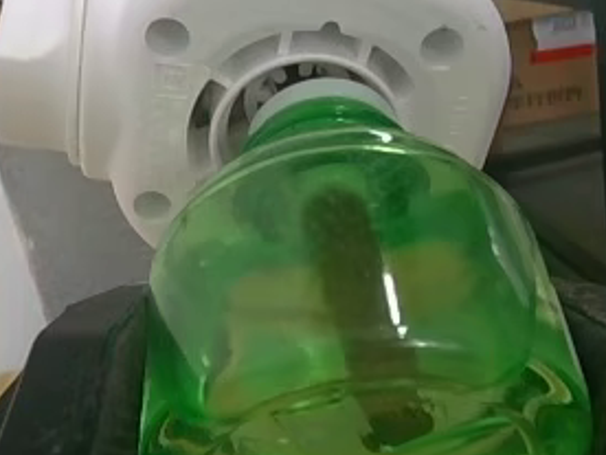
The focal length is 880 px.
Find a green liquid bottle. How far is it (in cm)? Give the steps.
Location: (365, 401)
Edge pixels: (150, 325), (563, 325)
Apparent span = 563 − 150 = 413 px
Real span ≈ 3.8 cm
Distance from the camera = focal length × real span ÷ apparent span = 880 × 3.8 ÷ 413 = 8.1 cm
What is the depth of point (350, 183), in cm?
8.5
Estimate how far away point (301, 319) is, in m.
0.077
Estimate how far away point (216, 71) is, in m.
0.116
